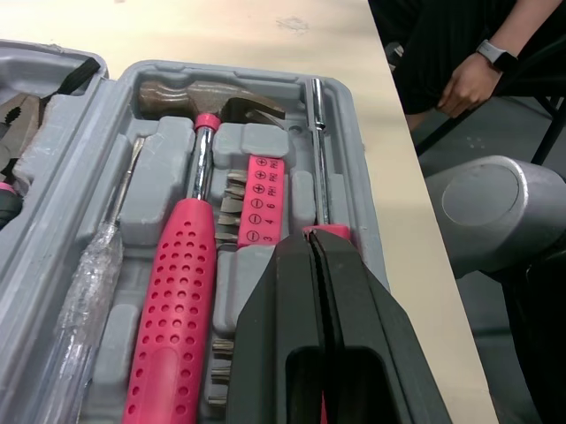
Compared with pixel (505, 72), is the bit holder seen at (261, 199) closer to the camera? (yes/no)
Yes.
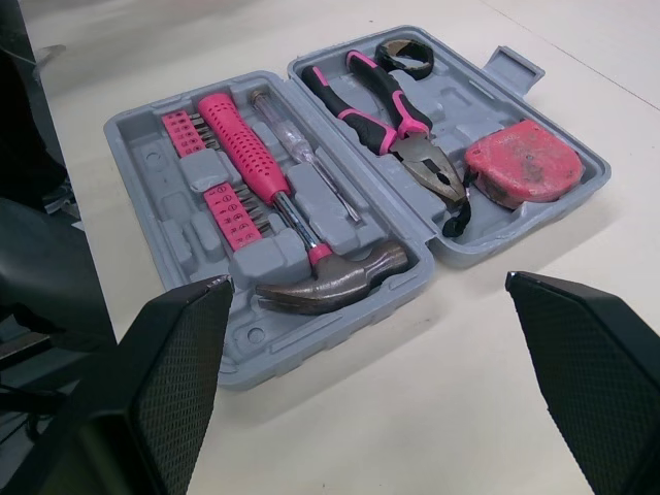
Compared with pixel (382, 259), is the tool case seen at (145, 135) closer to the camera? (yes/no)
No.
